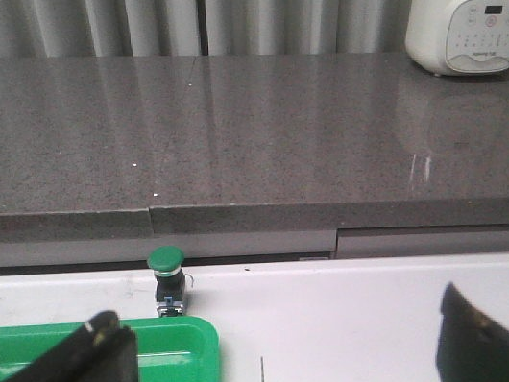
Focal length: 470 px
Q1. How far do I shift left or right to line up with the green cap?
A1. left: 4.8 inches

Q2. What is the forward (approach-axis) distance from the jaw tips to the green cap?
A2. 14.1 inches

